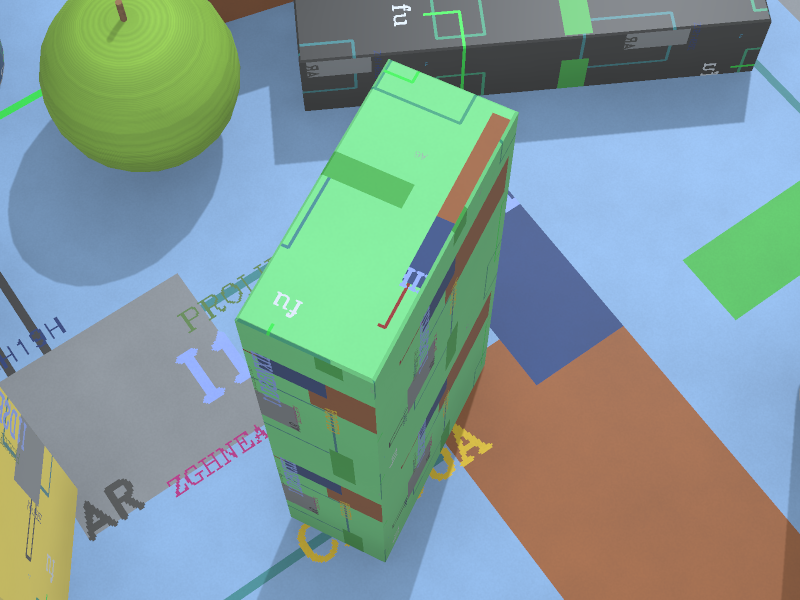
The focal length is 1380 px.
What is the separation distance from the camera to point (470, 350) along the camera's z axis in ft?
1.523

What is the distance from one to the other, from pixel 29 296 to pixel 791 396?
29.2 centimetres

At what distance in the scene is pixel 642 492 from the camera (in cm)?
49.8

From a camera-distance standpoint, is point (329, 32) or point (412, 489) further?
point (329, 32)

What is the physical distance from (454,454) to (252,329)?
0.187 metres

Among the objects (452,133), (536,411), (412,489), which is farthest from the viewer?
(536,411)

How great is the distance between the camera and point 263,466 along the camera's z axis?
50.3 cm

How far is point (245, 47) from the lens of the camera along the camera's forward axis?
22.81 inches

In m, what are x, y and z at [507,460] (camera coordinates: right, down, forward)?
(0.039, 0.059, 0.504)

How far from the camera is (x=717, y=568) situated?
0.487 m

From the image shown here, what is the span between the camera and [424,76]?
1.187 ft

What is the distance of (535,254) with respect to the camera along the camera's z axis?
21.20 inches

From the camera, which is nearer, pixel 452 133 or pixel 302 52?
pixel 452 133

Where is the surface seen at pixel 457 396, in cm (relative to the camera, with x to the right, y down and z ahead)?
(2.0, 3.4, 48.3)

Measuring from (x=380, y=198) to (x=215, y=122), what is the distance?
0.627ft

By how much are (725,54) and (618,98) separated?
4.6 centimetres

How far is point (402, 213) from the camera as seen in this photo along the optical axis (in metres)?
0.345
